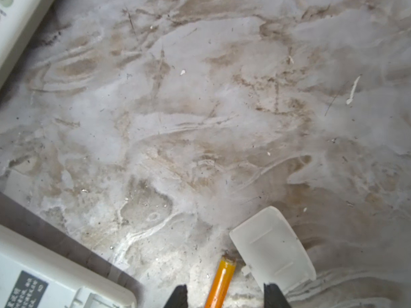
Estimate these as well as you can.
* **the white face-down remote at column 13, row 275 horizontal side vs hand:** Left.
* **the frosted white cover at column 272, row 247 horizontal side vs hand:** Right.
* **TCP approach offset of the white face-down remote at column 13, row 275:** 3.5 cm.
